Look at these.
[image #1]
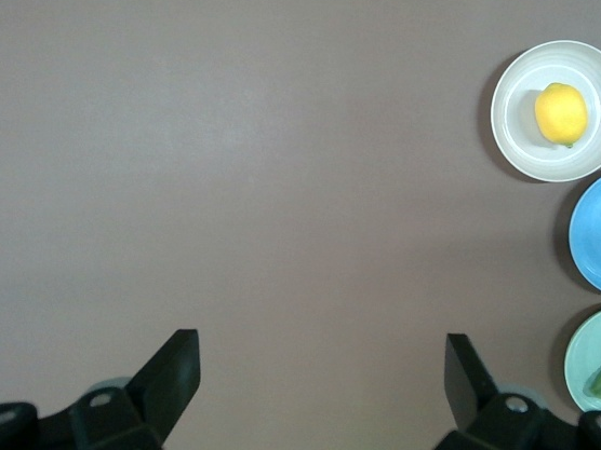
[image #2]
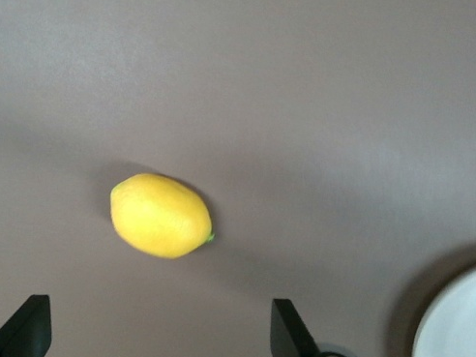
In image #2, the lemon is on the left.
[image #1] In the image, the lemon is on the right.
